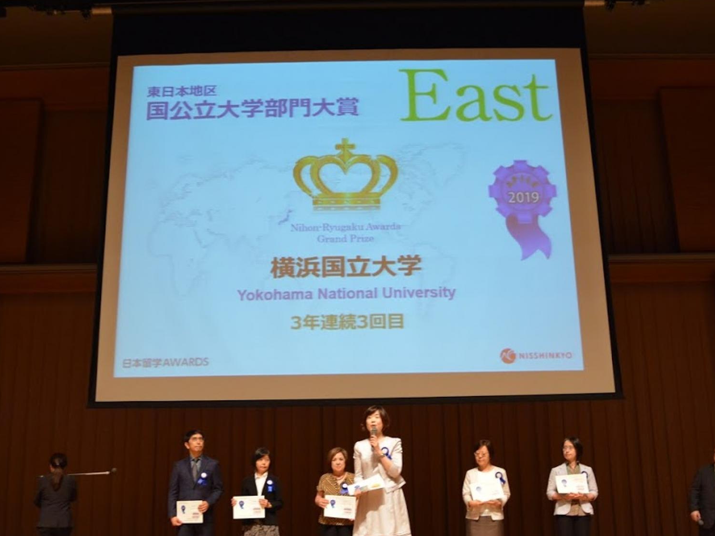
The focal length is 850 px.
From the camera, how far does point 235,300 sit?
6.46m

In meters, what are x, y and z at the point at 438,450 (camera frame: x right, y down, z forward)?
(0.84, 1.89, 8.78)

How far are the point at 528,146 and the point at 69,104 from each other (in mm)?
5525

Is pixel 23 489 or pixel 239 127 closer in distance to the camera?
pixel 239 127

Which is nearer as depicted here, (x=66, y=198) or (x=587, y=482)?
(x=587, y=482)

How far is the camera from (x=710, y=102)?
9.61 metres

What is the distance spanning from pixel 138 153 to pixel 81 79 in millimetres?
2856

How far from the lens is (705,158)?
371 inches

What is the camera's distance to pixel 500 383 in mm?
6224

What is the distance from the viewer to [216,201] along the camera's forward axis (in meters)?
6.76

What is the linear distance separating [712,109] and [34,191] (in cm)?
763

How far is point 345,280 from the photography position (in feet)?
21.1

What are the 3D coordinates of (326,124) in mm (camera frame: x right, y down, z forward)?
(-253, -1163, 6949)

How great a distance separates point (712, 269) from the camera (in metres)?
9.08

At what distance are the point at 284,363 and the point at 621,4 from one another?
5.70 meters

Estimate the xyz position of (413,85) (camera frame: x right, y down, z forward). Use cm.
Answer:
(46, -151, 712)

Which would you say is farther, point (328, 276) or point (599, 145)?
point (599, 145)

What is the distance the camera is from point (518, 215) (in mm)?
6691

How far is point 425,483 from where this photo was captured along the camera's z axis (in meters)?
8.70

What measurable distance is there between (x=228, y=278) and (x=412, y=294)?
1417mm

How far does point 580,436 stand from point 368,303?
12.2 feet
